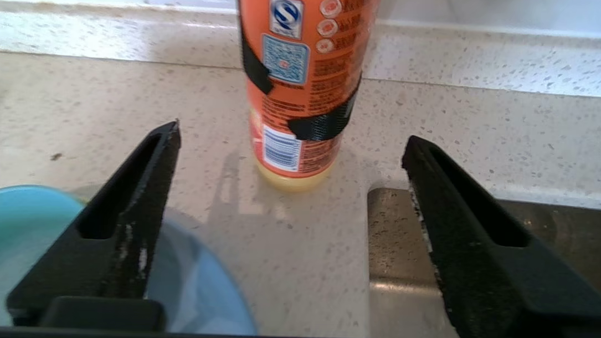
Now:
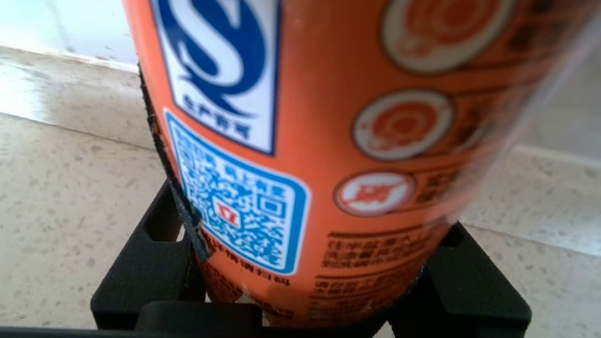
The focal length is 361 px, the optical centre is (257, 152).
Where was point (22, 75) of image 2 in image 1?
[115, 24]
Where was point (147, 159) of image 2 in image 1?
[208, 73]
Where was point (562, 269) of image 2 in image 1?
[477, 103]
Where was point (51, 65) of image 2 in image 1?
[135, 14]
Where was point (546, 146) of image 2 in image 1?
[466, 28]
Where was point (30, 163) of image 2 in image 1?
[130, 87]
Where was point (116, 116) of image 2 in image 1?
[184, 46]
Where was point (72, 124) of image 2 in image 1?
[150, 57]
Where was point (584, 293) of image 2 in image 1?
[488, 113]
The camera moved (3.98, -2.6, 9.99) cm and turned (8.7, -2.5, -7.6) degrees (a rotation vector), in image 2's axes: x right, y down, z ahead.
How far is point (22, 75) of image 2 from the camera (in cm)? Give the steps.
Match in image 1: (115, 24)
Lens distortion: small
With the camera's turn undone = (115, 24) rotated by (-8.7, 2.5, 7.6) degrees = (152, 69)
Parallax in x = 152 - 22 = 130 px
Pixels from centre = 152 - 257 = -105 px
Depth = (focal length · move right - pixels from centre · move ahead) / parallax = (361 · 3.98 - (-105) · 9.99) / 130 = (1436.78 - (-1048.95)) / 130 = 2485.73 / 130 = 19.1 cm
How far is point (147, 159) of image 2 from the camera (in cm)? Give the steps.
Match in image 1: (208, 73)
Lens distortion: small
With the camera's turn undone = (208, 73) rotated by (-8.7, 2.5, 7.6) degrees = (232, 125)
Parallax in x = 232 - 147 = 85 px
Pixels from centre = 232 - 257 = -25 px
Depth = (focal length · move right - pixels from centre · move ahead) / parallax = (361 · 3.98 - (-25) · 9.99) / 85 = (1436.78 - (-249.75)) / 85 = 1686.53 / 85 = 19.8 cm
